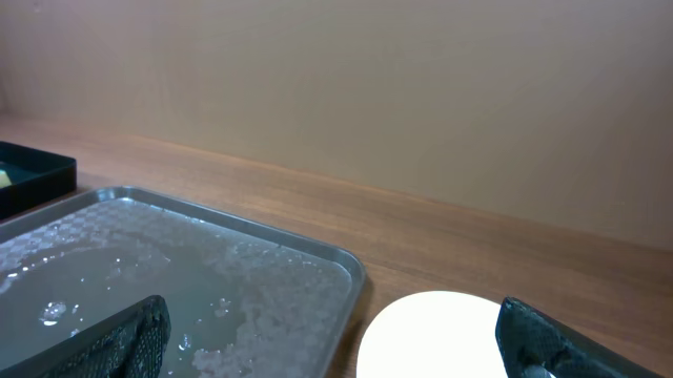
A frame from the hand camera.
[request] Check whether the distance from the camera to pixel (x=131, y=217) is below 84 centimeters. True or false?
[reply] true
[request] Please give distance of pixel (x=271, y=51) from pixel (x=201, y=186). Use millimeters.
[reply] 259
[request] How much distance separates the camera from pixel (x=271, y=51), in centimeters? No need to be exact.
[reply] 59
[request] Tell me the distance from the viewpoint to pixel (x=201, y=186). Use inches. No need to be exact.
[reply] 22
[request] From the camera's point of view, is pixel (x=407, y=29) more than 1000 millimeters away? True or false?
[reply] false
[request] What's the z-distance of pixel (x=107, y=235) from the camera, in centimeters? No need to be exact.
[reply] 41
